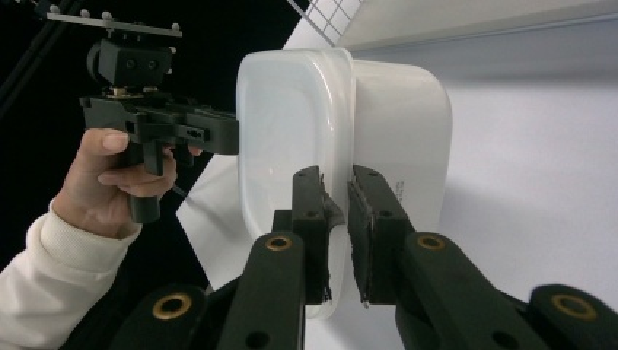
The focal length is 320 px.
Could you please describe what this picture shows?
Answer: A white plastic container with a translucent lid sits on a pale surface between the dark jaws of a gripper, while a hand on the left holds another dark gripper-like device against the lid.
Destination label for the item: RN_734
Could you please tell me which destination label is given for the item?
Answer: RN_734
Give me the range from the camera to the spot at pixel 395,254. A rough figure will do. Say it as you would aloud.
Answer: Seventy-six millimetres.
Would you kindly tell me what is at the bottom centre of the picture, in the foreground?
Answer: It is a black two-jawed gripper.
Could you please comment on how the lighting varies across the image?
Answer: The surface on the right is brightly lit, while the background on the upper left is very dark.
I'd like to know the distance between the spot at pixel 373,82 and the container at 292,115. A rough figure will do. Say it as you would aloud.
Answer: Forty-eight millimetres.
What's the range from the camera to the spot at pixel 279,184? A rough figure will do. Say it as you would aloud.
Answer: One hundred eighty-four millimetres.
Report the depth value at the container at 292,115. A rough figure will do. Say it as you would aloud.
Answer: One hundred sixty-two millimetres.
